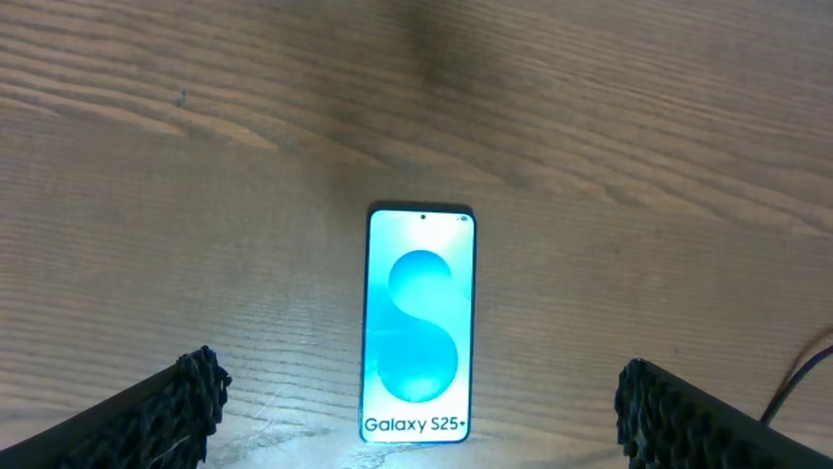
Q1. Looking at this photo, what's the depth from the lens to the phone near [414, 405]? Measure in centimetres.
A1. 28.2 centimetres

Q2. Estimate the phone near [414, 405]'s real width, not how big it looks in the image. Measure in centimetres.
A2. 7.3 centimetres

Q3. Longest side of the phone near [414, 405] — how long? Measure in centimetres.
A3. 16.0 centimetres

